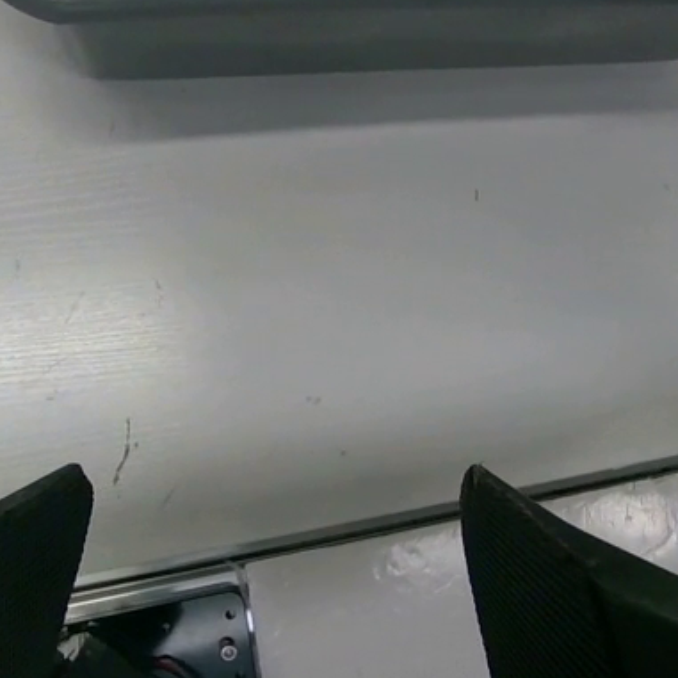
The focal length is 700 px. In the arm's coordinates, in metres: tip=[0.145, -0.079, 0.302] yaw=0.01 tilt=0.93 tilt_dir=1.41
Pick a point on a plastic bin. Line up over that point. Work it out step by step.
Plastic bin: at (159, 20)
Spot straight below the gripper: (189, 436)
Gap right in the picture ≈ -0.023 m
Gap up in the picture ≈ 0.185 m
Picture right, in the arm's axes = (cos(yaw), sin(yaw)) = (cos(0.01), sin(0.01)) = (1.000, 0.010)
Picture up, in the arm's axes = (-sin(yaw), cos(yaw)) = (-0.010, 1.000)
Move = gap right × picture right + gap up × picture up = -0.023 × (1.000, 0.010) + 0.185 × (-0.010, 1.000) = (-0.025, 0.185) m
Target = tip + move = (0.145, -0.079) + (-0.025, 0.185) = (0.120, 0.106) m
Distance to move = √((-0.025)² + 0.185²) = 0.187 m
Lined up before the move (within 0.02 m)? 0.187 ≥ 0.02, so no
